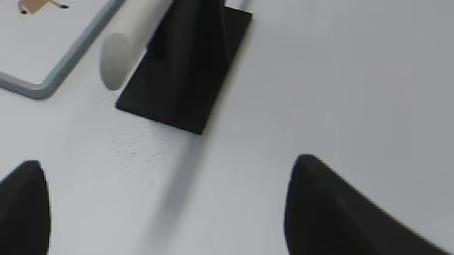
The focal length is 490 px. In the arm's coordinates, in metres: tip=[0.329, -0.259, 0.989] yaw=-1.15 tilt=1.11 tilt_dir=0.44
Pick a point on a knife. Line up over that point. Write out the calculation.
Knife: pixel (149, 8)
Spot straight below the gripper: below the image
Offset right in the image ≈ -0.012 m
Offset up in the image ≈ 0.162 m
Image right, in the arm's axes = (cos(yaw), sin(yaw)) = (cos(-1.15), sin(-1.15)) = (0.408, -0.913)
Image up, in the arm's axes = (-sin(yaw), cos(yaw)) = (0.913, 0.408)
Move = offset right × image right + offset up × image up = -0.012 × (0.408, -0.913) + 0.162 × (0.913, 0.408) = (0.143, 0.077) m
New position = tip + move = (0.329, -0.259) + (0.143, 0.077) = (0.472, -0.182) m
Length of the move = √(0.143² + 0.077²) = 0.162 m
Lined up already (within 0.02 m)? 0.162 ≥ 0.02, so no
